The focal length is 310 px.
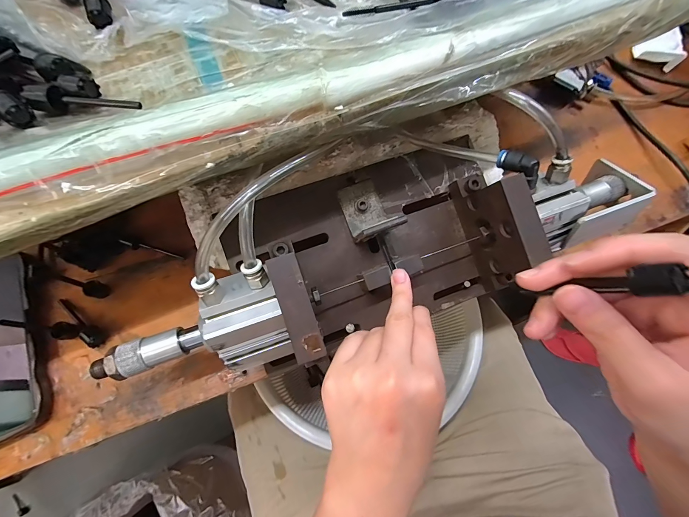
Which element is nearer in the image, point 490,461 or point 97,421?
point 97,421

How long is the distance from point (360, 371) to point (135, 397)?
219 millimetres

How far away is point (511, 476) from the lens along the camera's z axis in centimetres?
36.4

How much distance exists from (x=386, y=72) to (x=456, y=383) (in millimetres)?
419

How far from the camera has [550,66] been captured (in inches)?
9.13

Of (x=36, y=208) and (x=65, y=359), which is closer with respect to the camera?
(x=36, y=208)

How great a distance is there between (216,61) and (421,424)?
26.1cm

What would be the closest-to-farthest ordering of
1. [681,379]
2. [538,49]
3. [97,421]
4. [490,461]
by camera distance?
1. [681,379]
2. [538,49]
3. [97,421]
4. [490,461]

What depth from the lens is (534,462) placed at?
372 mm

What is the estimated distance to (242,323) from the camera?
200 mm

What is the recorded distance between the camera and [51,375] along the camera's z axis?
10.68 inches

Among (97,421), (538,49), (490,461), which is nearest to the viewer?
(538,49)

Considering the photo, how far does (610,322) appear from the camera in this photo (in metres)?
0.15

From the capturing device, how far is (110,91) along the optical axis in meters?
0.20

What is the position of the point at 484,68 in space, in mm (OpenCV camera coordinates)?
(96, -130, 212)

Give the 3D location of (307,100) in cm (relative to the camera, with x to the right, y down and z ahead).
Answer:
(-2.1, -9.4, 18.3)

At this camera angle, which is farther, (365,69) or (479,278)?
(479,278)

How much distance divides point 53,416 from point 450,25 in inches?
16.86

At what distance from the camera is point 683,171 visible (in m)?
0.35

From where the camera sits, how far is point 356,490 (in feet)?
0.57

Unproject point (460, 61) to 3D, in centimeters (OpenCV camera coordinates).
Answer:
(7.6, -12.9, 20.3)

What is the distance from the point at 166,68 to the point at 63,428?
0.30 m

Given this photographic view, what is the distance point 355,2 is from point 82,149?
21.1 centimetres
